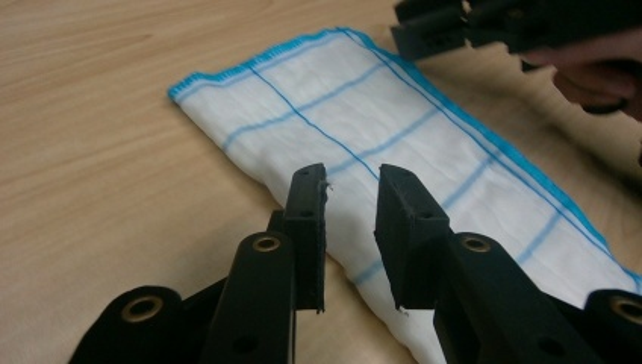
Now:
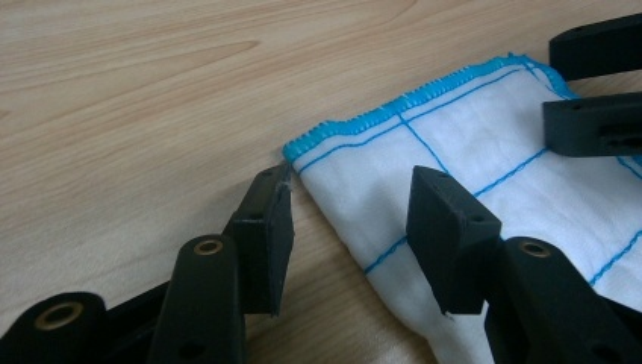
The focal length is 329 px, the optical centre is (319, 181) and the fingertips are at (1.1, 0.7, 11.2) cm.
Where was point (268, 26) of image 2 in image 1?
[158, 24]
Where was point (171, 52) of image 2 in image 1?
[85, 44]
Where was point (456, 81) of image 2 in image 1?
[292, 45]
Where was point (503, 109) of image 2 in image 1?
[325, 59]
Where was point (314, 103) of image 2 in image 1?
[193, 68]
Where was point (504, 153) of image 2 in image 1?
[325, 84]
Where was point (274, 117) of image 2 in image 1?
[164, 78]
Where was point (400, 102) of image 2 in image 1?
[251, 61]
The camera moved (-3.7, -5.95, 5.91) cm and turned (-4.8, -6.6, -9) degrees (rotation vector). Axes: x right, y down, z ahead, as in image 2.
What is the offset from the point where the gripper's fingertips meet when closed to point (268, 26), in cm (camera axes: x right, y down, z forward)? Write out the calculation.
In image 1: (158, 24)
Lens distortion: small
Without the rotation = (158, 24) rotated by (4.8, 6.6, 9) degrees = (224, -24)
Disparity in y = -24 - 26 = -50 px
Pixels from centre = -24 - 181 = -205 px
Depth = (focal length × move down - pixels from centre × move ahead) / disparity = (329 × (-5.95) - (-205) × 5.91) / (-50) = (-1957.55 - (-1211.55)) / (-50) = -746 / (-50) = 14.9 cm
Right of the camera = (x - centre x) × depth / focal length = (268 - 319) × 14.9 / 329 = -2.3 cm
Down from the camera = (y - centre y) × depth / focal length = (26 - 181) × 14.9 / 329 = -7.0 cm
Offset = (right, down, depth) - fingertips = (-2.3, -7.0, 14.9) - (1.1, 0.7, 11.2) = (-3.4, -7.7, 3.7) cm
Would the fingertips close on that exact spot? no
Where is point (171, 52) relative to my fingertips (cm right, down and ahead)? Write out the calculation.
In image 1: (85, 44)
Lens distortion: small
Without the rotation = (85, 44) rotated by (4.8, 6.6, 9) degrees = (155, -10)
Disparity in y = -10 - 52 = -62 px
Pixels from centre = -10 - 181 = -191 px
Depth = (focal length × move down - pixels from centre × move ahead) / disparity = (329 × (-5.95) - (-191) × 5.91) / (-62) = (-1957.55 - (-1128.81)) / (-62) = -828.74 / (-62) = 13.4 cm
Right of the camera = (x - centre x) × depth / focal length = (171 - 319) × 13.4 / 329 = -6.0 cm
Down from the camera = (y - centre y) × depth / focal length = (52 - 181) × 13.4 / 329 = -5.3 cm
Offset = (right, down, depth) - fingertips = (-6.0, -5.3, 13.4) - (1.1, 0.7, 11.2) = (-7.1, -6.0, 2.2) cm
Would the fingertips close on that exact spot? no
